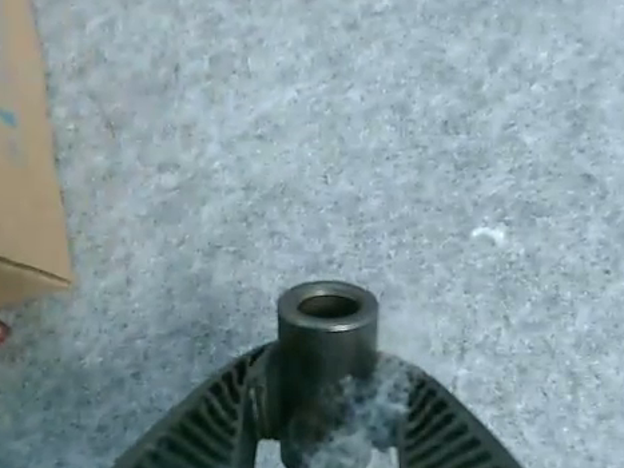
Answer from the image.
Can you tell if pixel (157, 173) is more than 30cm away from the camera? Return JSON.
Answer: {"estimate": false}
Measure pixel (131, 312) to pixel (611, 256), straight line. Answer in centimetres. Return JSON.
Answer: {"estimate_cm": 14.5}
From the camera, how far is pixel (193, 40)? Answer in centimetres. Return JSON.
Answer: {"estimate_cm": 21.2}
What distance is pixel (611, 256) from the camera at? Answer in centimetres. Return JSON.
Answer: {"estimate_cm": 17.1}
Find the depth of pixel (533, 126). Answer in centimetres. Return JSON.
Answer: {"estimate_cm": 18.5}
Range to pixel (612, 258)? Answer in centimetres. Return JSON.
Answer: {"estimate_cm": 17.1}
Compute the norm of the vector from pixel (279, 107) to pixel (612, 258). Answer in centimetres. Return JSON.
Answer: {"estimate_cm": 11.4}
